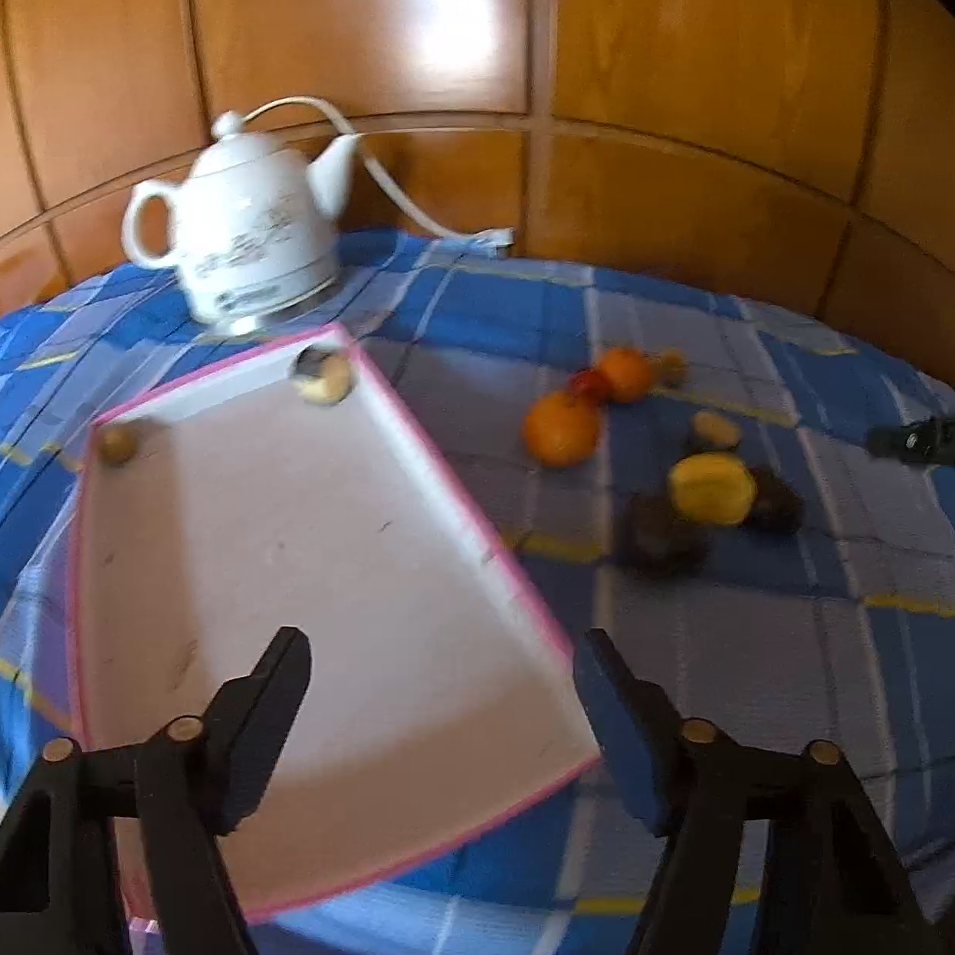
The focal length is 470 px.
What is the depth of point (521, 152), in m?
0.382
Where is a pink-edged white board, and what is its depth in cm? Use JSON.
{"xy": [258, 509], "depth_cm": 23.6}
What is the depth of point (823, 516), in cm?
23.3
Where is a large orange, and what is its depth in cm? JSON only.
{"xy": [560, 429], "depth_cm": 23.9}
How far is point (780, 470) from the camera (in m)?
0.259
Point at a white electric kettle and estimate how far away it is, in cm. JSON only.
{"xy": [254, 239], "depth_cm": 30.8}
